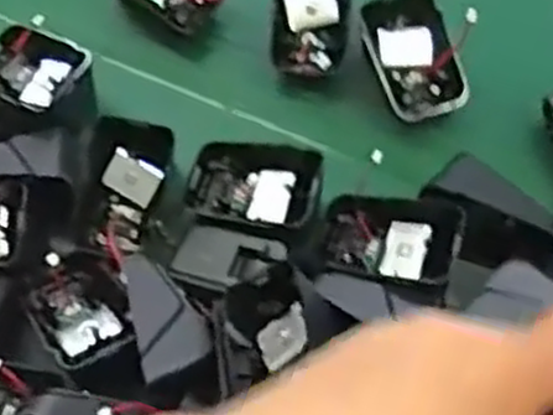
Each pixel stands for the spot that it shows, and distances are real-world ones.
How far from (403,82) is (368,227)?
9.6 centimetres

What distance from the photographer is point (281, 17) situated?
510mm

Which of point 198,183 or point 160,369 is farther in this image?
point 198,183

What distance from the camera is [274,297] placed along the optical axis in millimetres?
406

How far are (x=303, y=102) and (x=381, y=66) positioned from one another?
0.183ft

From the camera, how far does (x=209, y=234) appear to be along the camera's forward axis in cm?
45.2

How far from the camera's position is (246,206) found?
1.527ft

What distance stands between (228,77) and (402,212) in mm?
149

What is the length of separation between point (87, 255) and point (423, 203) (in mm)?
171

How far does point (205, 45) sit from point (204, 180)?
0.103 m

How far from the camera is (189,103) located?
0.510 m

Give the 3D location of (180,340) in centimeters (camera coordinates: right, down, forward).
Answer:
(-4.4, 6.1, 42.1)

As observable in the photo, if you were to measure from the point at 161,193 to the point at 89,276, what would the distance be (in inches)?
2.19

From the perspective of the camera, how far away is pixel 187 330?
16.72 inches

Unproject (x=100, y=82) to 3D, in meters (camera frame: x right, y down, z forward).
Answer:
(-0.098, -0.070, 0.507)

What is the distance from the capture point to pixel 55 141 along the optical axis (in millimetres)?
463

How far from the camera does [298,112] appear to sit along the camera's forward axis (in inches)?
21.11

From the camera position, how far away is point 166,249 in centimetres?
46.5

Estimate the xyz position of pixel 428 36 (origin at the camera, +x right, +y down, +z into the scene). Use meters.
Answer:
(0.083, -0.093, 0.501)
